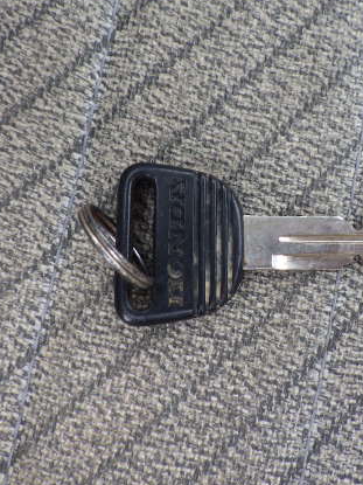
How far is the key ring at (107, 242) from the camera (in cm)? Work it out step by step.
Edges: (82, 207), (145, 288)
Real span ~ 2.0 cm
Span in pixels = sqrt((145 - 82)**2 + (288 - 207)**2) = 103 px
Focal length ~ 600 px
Depth = focal length * real span / span in pixels = 600 * 2.0 / 103 = 11.7 cm
